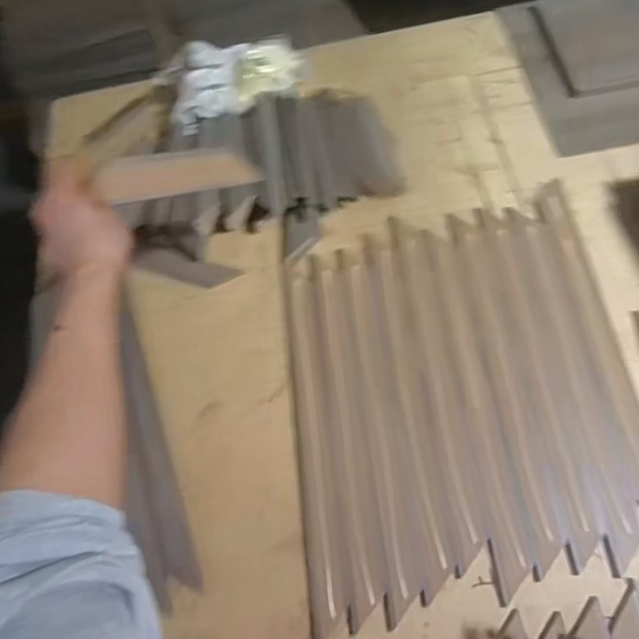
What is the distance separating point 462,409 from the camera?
69.4 centimetres

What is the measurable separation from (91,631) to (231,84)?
0.870m

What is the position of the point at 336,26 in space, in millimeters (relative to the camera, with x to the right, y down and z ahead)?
(63, -1107, 2006)

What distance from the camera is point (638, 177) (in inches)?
32.82

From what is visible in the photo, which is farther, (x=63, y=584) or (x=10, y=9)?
(x=10, y=9)

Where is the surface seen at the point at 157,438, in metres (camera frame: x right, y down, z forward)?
(-0.229, 0.169, 0.708)

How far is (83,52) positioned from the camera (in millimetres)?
1915

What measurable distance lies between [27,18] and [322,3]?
1.066 meters

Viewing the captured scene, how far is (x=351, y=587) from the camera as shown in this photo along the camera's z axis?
61.5 cm

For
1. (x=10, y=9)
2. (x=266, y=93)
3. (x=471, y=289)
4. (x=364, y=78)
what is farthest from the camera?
(x=10, y=9)

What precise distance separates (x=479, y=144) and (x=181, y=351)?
611 millimetres

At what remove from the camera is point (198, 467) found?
0.698m

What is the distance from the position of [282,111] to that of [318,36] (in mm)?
1397

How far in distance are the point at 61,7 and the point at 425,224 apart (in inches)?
69.75

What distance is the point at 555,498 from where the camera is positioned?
2.094ft

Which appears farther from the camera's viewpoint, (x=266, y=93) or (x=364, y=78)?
(x=364, y=78)

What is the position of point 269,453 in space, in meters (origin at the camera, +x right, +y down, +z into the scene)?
(-0.069, 0.185, 0.697)

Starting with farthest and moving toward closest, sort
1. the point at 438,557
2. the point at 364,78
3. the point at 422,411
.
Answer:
the point at 364,78, the point at 422,411, the point at 438,557

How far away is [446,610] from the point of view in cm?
60.2

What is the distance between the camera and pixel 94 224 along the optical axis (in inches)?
17.63

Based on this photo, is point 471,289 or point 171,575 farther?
point 471,289

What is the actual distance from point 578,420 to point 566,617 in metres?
0.236

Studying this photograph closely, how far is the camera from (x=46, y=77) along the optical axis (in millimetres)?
1864
